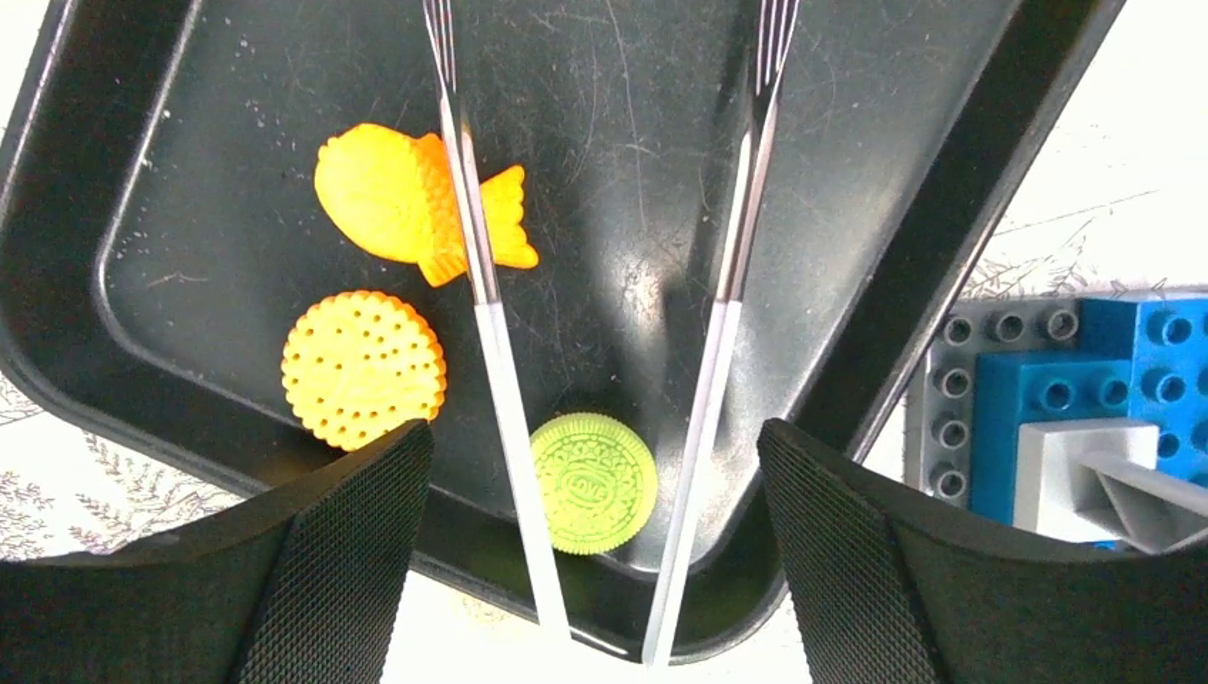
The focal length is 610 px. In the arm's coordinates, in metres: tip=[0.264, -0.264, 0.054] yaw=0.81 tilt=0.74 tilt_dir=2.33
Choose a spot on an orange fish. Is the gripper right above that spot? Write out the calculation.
Orange fish: pixel (383, 181)
Spot straight below the gripper: (592, 388)
Error right in the picture: about -0.057 m
Error up in the picture: about 0.061 m
Picture right, in the arm's axes = (cos(yaw), sin(yaw)) = (cos(0.81), sin(0.81)) = (0.689, 0.724)
Picture up, in the arm's axes = (-sin(yaw), cos(yaw)) = (-0.724, 0.689)
Move = error right * picture right + error up * picture up = -0.057 * (0.689, 0.724) + 0.061 * (-0.724, 0.689) = (-0.083, 0.001) m
New position = tip + move = (0.264, -0.264) + (-0.083, 0.001) = (0.181, -0.263) m
Length of the move = sqrt((-0.083)^2 + 0.001^2) = 0.083 m
Lined up (within 0.02 m)? 0.083 >= 0.02, so no
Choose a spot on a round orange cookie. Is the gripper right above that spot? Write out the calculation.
Round orange cookie: pixel (362, 356)
Spot straight below the gripper: (592, 388)
Error right in the picture: about -0.067 m
Error up in the picture: about 0.012 m
Picture right, in the arm's axes = (cos(yaw), sin(yaw)) = (cos(0.81), sin(0.81)) = (0.689, 0.724)
Picture up, in the arm's axes = (-sin(yaw), cos(yaw)) = (-0.724, 0.689)
Move = error right * picture right + error up * picture up = -0.067 * (0.689, 0.724) + 0.012 * (-0.724, 0.689) = (-0.055, -0.040) m
New position = tip + move = (0.264, -0.264) + (-0.055, -0.040) = (0.209, -0.304) m
Length of the move = sqrt((-0.055)^2 + (-0.040)^2) = 0.068 m
Lined up (within 0.02 m)? 0.068 >= 0.02, so no
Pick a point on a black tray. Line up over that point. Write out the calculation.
Black tray: pixel (174, 248)
Spot straight below the gripper: (592, 388)
Error right in the picture: about -0.126 m
Error up in the picture: about 0.043 m
Picture right, in the arm's axes = (cos(yaw), sin(yaw)) = (cos(0.81), sin(0.81)) = (0.689, 0.724)
Picture up, in the arm's axes = (-sin(yaw), cos(yaw)) = (-0.724, 0.689)
Move = error right * picture right + error up * picture up = -0.126 * (0.689, 0.724) + 0.043 * (-0.724, 0.689) = (-0.118, -0.062) m
New position = tip + move = (0.264, -0.264) + (-0.118, -0.062) = (0.146, -0.326) m
Length of the move = sqrt((-0.118)^2 + (-0.062)^2) = 0.133 m
Already lined up (within 0.02 m)? 0.133 >= 0.02, so no
